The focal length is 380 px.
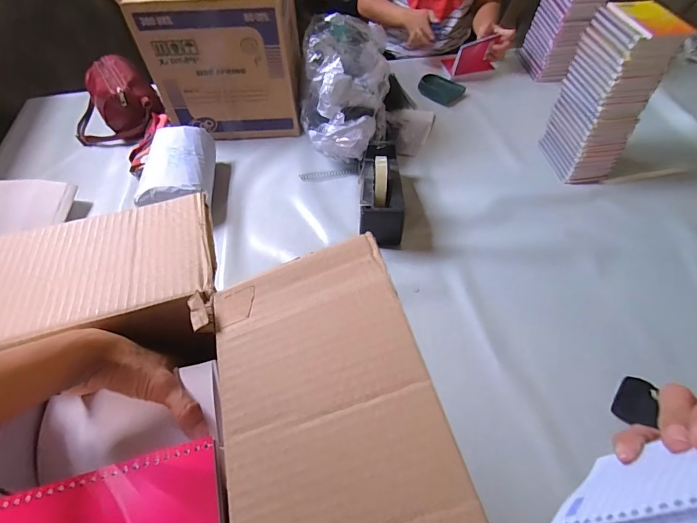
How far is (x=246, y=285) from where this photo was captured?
30.7 centimetres

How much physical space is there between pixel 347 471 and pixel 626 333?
0.56 metres

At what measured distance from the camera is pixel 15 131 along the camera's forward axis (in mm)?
915

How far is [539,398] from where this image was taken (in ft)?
1.74

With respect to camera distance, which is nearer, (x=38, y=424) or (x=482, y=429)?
(x=38, y=424)

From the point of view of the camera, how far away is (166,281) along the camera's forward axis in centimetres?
33.2

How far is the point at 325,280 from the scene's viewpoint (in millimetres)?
293

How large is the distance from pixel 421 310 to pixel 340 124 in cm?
38.9

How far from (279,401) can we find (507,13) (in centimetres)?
259.3

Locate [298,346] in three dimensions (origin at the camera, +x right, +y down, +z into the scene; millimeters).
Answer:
(-36, 61, 272)

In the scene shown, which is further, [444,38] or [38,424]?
[444,38]

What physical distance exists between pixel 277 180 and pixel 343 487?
673 millimetres

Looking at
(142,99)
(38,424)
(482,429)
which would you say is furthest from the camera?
(142,99)

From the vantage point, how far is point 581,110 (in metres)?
0.71

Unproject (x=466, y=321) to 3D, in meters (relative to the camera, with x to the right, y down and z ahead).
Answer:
(0.190, 0.097, 0.612)

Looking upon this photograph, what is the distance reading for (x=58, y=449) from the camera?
0.29 meters

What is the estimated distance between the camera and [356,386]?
0.810 ft

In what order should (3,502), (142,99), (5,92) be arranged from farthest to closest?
(5,92) > (142,99) > (3,502)

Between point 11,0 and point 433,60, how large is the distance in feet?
4.07

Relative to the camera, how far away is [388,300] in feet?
0.89

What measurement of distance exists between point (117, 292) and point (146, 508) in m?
0.17

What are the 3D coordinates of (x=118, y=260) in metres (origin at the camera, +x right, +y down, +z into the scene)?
(-0.213, -0.001, 0.352)

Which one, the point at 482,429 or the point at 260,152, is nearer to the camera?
the point at 482,429
